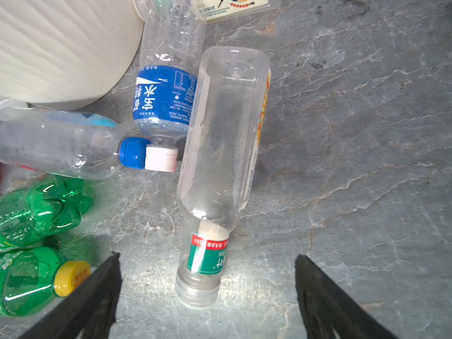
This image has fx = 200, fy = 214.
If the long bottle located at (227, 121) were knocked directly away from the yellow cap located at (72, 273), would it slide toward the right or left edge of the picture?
Right.
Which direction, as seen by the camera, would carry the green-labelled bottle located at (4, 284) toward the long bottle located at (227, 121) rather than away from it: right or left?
Right.
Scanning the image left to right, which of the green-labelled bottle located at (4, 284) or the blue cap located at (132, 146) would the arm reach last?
The blue cap.
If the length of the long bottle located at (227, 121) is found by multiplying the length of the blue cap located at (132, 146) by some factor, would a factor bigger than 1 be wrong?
No.
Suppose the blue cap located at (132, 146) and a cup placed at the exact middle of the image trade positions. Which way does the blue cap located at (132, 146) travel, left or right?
Right.
